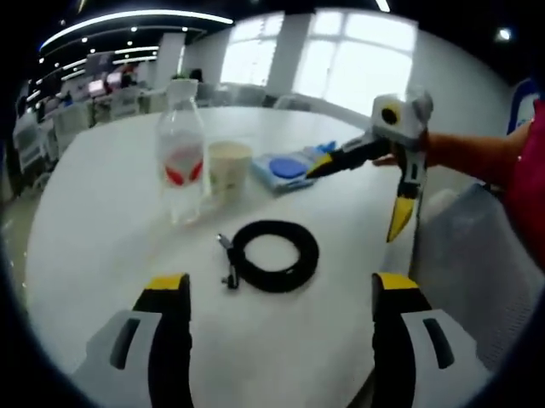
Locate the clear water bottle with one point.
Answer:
[181, 144]

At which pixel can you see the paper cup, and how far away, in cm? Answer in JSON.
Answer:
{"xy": [229, 167], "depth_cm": 22.9}

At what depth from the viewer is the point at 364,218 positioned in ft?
1.049

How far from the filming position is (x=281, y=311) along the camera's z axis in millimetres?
152

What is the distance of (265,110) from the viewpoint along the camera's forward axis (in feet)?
3.983

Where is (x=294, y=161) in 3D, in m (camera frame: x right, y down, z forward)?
(0.034, -0.093, 0.433)

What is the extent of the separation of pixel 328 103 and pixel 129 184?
283.1cm

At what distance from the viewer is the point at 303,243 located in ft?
0.731

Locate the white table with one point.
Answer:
(102, 212)

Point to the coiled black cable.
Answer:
(274, 255)

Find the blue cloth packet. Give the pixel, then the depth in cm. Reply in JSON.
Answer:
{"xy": [285, 167], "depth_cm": 39.3}

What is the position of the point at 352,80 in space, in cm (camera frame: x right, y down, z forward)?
(104.4, -174.0, 205.2)

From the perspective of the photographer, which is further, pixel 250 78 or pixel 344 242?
pixel 250 78

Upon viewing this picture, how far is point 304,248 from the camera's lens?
216mm

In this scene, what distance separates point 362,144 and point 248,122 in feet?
2.073

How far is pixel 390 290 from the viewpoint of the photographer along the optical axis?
72 millimetres

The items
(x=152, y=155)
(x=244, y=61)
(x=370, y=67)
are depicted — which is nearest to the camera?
(x=152, y=155)

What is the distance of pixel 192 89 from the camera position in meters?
0.140

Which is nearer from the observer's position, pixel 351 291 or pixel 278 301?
pixel 278 301

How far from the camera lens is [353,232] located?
0.908 feet

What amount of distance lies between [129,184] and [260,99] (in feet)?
8.909

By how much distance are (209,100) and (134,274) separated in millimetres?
2918
